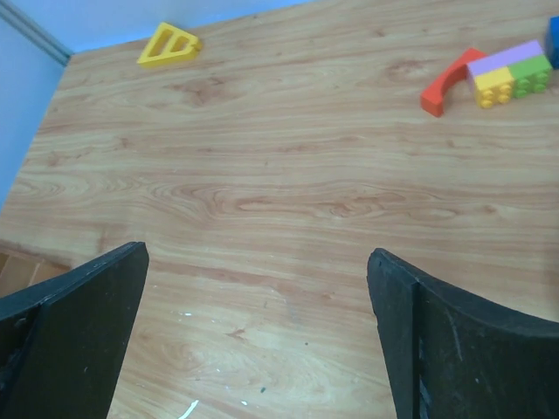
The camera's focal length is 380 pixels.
pixel 451,73 to pixel 75,264 dist (centimeters) ... 58.2
pixel 75,264 distance from lens (centimeters) ... 57.6
proximity winner pixel 219,250 vs pixel 285,372 ... pixel 285,372
